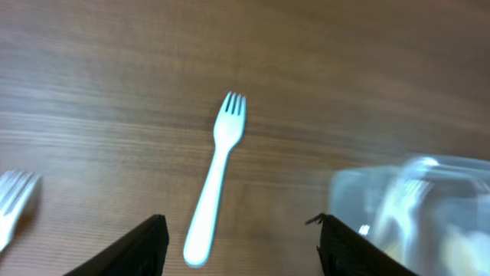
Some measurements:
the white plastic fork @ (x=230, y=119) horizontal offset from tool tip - left: 13 mm
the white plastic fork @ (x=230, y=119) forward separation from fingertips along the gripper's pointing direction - 146 mm
